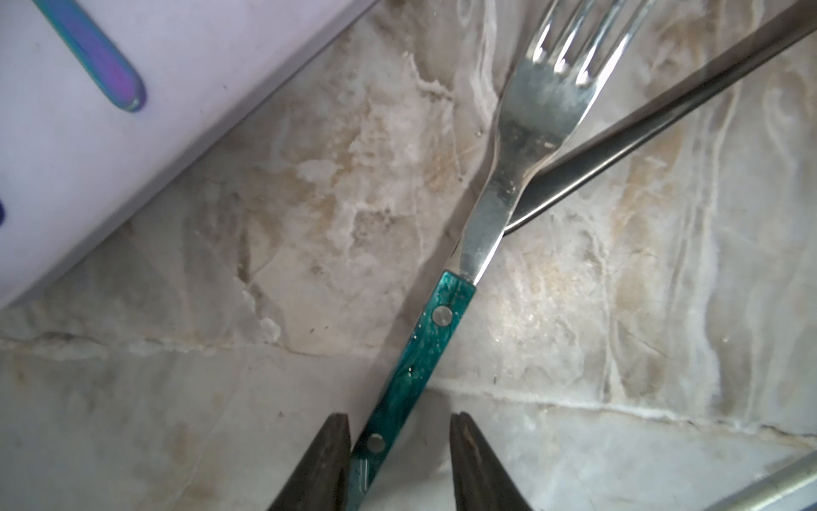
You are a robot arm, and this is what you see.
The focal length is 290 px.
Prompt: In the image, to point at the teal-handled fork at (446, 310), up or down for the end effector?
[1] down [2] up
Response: 2

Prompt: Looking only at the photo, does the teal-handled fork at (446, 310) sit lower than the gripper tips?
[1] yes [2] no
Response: 2

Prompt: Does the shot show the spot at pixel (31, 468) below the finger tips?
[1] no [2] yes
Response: 2

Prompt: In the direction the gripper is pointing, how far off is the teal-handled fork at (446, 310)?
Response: 1.2 cm

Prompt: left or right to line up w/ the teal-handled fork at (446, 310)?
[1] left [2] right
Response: 2

